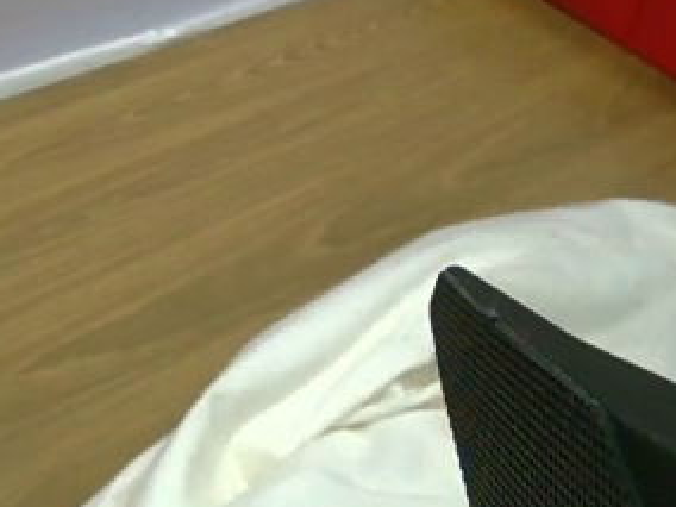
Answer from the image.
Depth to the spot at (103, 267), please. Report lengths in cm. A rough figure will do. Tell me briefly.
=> Somewhere near 54 centimeters.
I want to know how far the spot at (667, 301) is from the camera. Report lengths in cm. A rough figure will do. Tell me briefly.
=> About 52 centimeters.
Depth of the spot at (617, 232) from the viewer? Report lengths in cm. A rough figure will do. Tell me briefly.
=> I'd estimate 55 centimeters.
